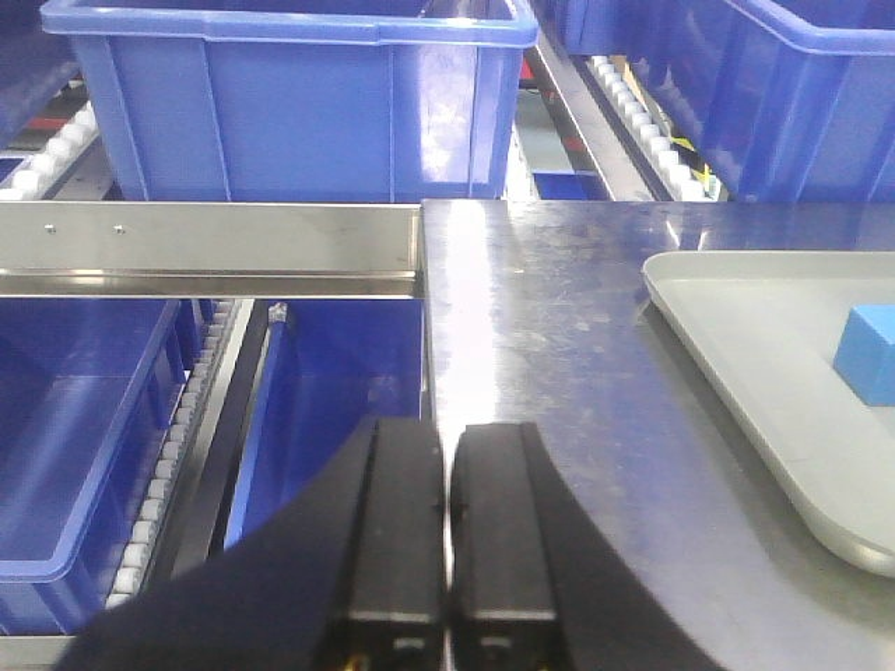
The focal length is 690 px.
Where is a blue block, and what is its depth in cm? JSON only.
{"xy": [864, 355], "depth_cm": 32.9}
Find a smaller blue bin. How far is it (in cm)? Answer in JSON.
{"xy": [343, 362], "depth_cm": 115.6}
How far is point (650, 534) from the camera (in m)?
0.27
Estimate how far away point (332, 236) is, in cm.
58.8
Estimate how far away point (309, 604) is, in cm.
6.7
